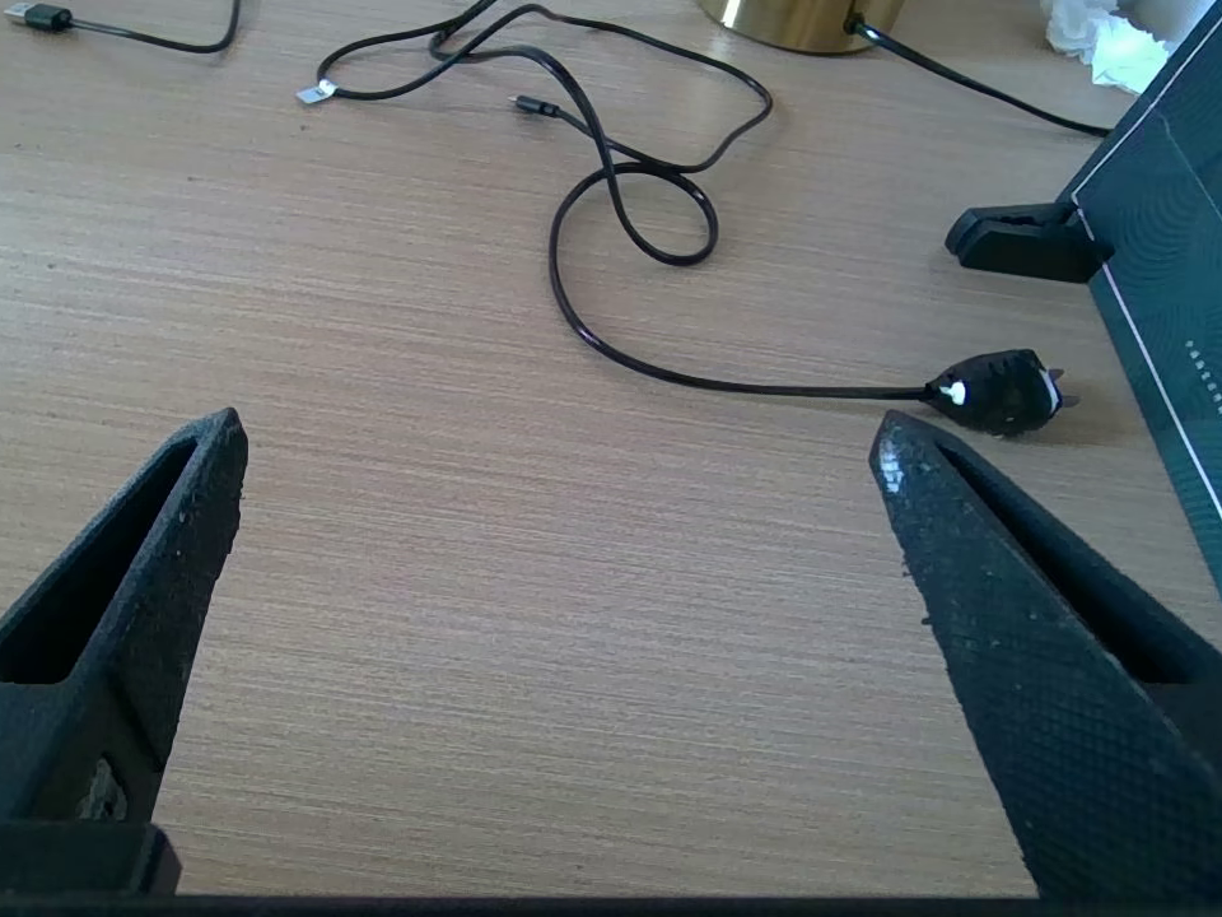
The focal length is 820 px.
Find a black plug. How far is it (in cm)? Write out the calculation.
Location: (993, 392)
Edges: (993, 353), (1005, 434)
Size in pixels = sqrt((1005 - 993)^2 + (434 - 353)^2) = 82 px
True size: about 3.0 cm
Depth = focal length * true size / size in pixels = 820 * 3.0 / 82 = 30.0 cm
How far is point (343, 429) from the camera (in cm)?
28.5
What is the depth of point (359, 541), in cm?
26.2
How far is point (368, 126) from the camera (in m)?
0.38
